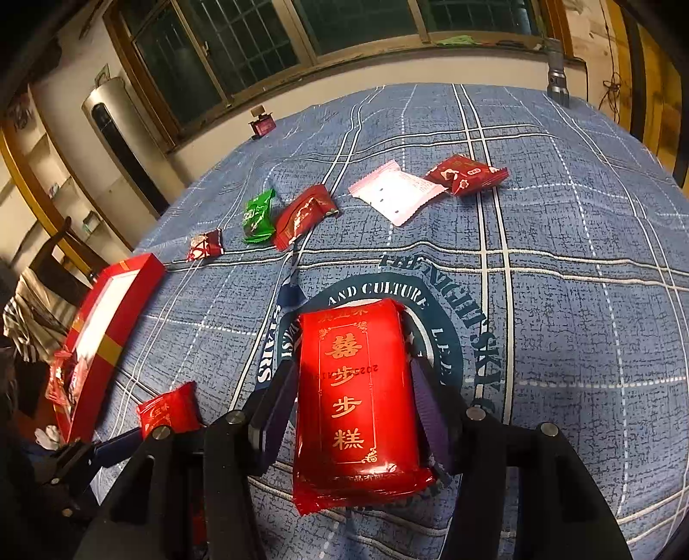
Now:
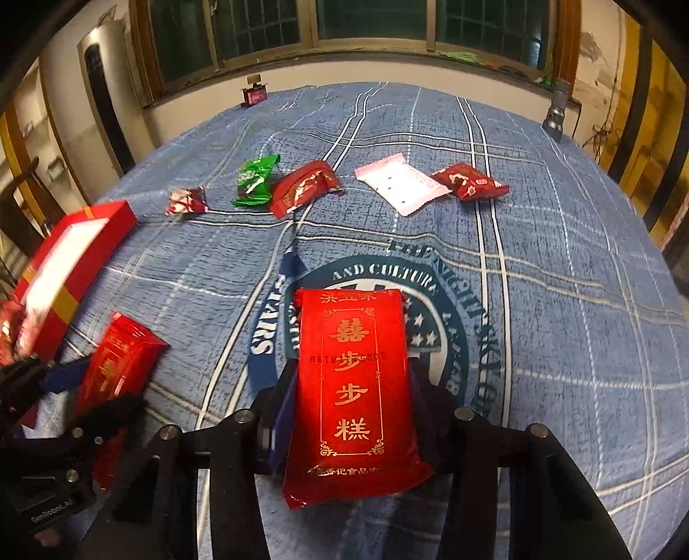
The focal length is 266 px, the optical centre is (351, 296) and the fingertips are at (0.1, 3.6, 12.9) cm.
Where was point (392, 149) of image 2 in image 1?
[387, 157]
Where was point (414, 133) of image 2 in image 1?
[406, 134]
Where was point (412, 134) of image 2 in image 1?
[405, 136]
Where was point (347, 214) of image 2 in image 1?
[344, 235]
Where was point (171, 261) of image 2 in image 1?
[195, 304]
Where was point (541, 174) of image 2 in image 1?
[545, 146]
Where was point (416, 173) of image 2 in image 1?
[408, 178]
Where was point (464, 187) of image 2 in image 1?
[456, 181]
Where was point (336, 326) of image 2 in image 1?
[331, 344]
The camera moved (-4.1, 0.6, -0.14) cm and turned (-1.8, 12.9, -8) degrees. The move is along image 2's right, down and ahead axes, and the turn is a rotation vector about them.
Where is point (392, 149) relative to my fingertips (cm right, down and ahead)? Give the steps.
Match in image 1: (387, 157)
Lens distortion: significant, but it mostly cancels in the depth
Corrected for the turn = (387, 157) rotated by (1.8, -12.9, 8) degrees = (347, 150)
Disparity in x = 347 - 392 = -45 px
Pixels from centre = 347 - 351 = -4 px
Depth = (focal length * move right - pixels from centre * move ahead) / disparity = (266 * (-4.1) - (-4) * (-0.14)) / (-45) = (-1090.6 - 0.56) / (-45) = -1091.16 / (-45) = 24.2 cm
Right of the camera ≈ 4.2 cm
Down from the camera ≈ -15.2 cm
Offset = (right, down, depth) - fingertips = (4.2, -15.2, 24.2) - (0.1, 3.6, 12.9) = (4.1, -18.8, 11.3) cm
Would the fingertips close on that exact spot? no
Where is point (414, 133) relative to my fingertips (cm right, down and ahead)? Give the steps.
Match in image 1: (406, 134)
Lens distortion: significant, but it mostly cancels in the depth
Corrected for the turn = (406, 134) rotated by (1.8, -12.9, 8) degrees = (368, 132)
Disparity in x = 368 - 414 = -46 px
Pixels from centre = 368 - 351 = 17 px
Depth = (focal length * move right - pixels from centre * move ahead) / disparity = (266 * (-4.1) - 17 * (-0.14)) / (-46) = (-1090.6 - (-2.38)) / (-46) = -1088.22 / (-46) = 23.7 cm
Right of the camera ≈ 6.7 cm
Down from the camera ≈ -17.3 cm
Offset = (right, down, depth) - fingertips = (6.7, -17.3, 23.7) - (0.1, 3.6, 12.9) = (6.6, -20.9, 10.8) cm
Would the fingertips close on that exact spot? no
